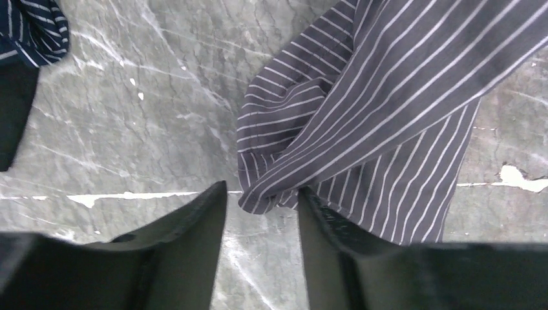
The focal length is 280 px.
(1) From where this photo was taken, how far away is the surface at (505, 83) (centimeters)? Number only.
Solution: 16.0
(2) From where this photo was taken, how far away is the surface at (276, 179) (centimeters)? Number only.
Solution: 14.1
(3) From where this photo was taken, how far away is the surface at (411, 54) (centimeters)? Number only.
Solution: 10.3
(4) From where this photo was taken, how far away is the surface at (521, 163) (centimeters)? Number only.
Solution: 16.7
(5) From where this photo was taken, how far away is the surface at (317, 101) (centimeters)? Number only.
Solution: 15.2
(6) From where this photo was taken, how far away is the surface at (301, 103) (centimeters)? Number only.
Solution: 15.5
